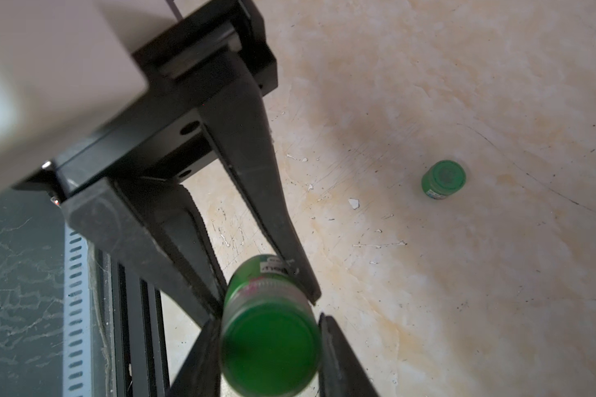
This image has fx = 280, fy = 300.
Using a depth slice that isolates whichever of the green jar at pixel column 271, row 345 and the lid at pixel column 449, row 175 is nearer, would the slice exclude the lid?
yes

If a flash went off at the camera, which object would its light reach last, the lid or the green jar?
the lid

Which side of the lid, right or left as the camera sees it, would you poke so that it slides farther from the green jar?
left

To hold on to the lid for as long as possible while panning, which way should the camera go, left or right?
right

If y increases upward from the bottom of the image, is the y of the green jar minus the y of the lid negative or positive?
negative

